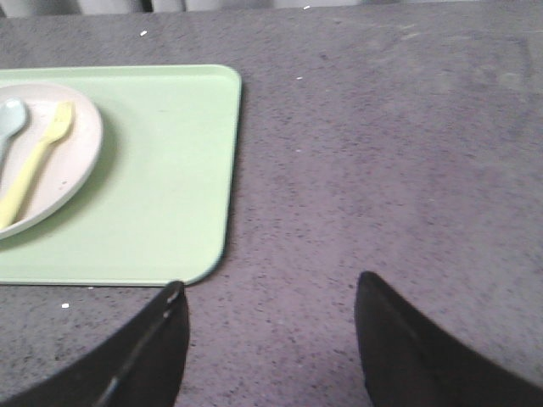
Tell me by how much the spot at pixel 213,173 is farther from the camera than the spot at pixel 384,322. No need to be exact. Write numbers in words. Answer: thirty centimetres
How distant is the spot at pixel 111,266 from the spot at pixel 213,173? No need to be exact. Write numbers in words. Answer: twelve centimetres
Camera-wise, the spot at pixel 399,281 or the spot at pixel 157,135, which is closer? Answer: the spot at pixel 399,281
